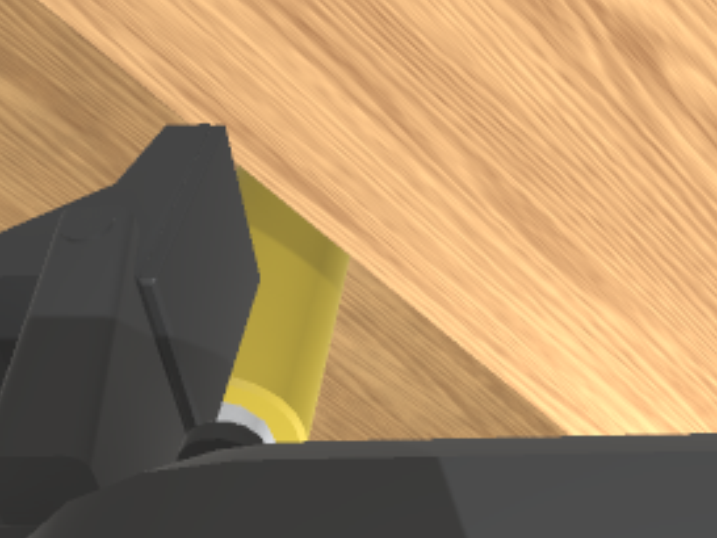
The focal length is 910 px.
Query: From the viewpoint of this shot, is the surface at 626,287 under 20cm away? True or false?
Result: False
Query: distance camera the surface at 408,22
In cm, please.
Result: 34.2cm
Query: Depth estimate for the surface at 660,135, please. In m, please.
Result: 0.358m
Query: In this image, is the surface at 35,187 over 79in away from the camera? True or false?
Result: False
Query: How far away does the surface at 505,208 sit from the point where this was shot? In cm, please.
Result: 39.5cm
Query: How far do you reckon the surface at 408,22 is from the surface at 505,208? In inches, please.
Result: 3.9in
